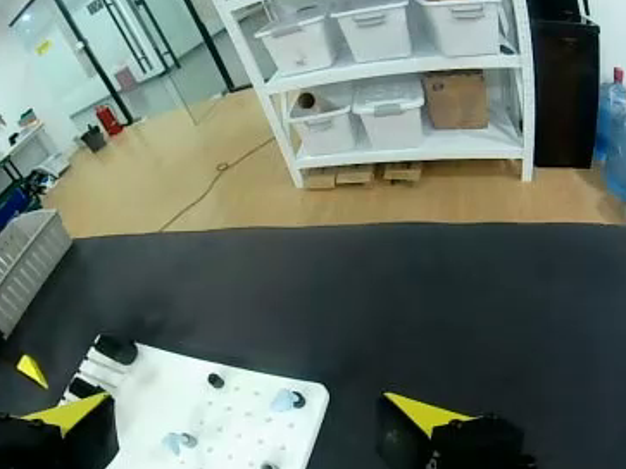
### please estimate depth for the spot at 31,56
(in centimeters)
About 310.2 cm

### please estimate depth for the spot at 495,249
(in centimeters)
About 32.8 cm

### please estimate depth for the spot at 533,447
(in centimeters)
About 19.0 cm

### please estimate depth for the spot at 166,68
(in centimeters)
About 298.3 cm

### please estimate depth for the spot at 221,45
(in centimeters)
About 317.6 cm

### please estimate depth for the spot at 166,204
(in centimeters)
About 216.5 cm

